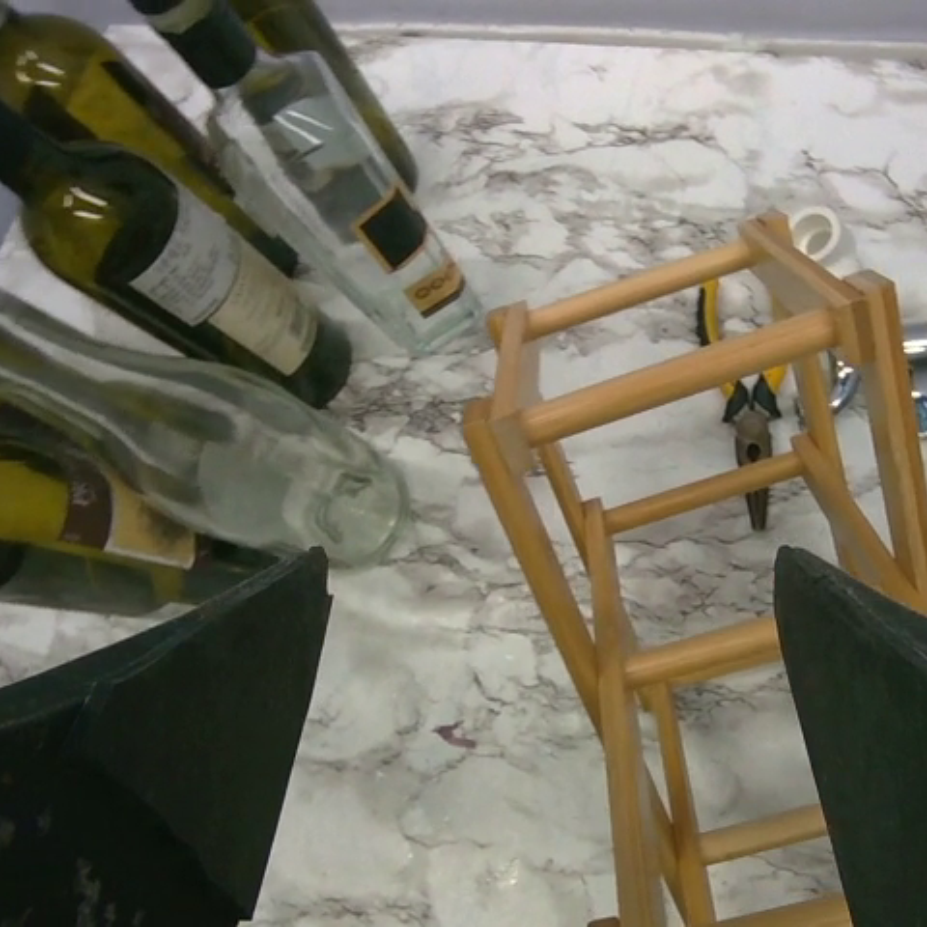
how far forward must the claw go to be level with the wine bottle near (x=122, y=232)
A. 23.1 cm B. 8.8 cm C. 14.3 cm
Answer:
A
The wine bottle near (x=122, y=232) sits on which side of the fingers, left or right?
A. left B. right
Answer:
A
